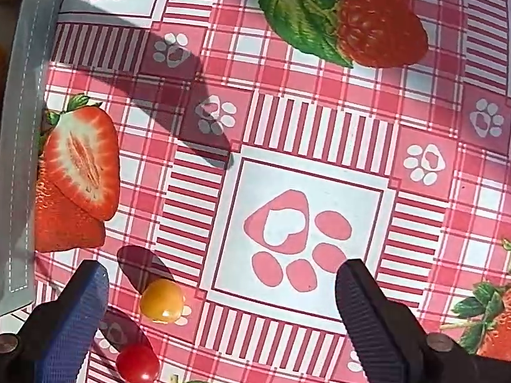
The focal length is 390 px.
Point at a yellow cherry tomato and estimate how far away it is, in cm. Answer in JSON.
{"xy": [162, 302], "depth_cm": 16.4}
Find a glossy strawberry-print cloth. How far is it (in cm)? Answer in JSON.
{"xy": [498, 165], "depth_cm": 14.8}
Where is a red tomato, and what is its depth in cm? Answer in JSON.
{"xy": [138, 364], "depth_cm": 16.5}
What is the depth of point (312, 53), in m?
0.17
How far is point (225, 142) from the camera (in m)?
0.18
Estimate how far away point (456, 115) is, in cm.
15.4
